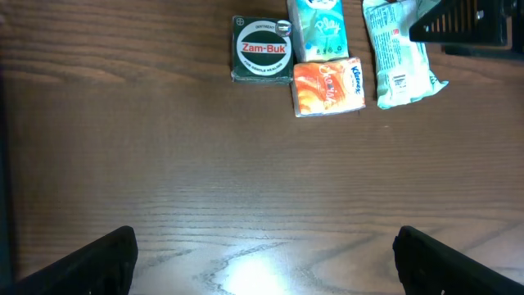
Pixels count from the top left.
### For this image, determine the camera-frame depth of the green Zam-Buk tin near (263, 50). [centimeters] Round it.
27

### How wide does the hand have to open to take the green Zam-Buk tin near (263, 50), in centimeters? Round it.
6

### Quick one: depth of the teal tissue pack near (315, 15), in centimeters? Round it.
27

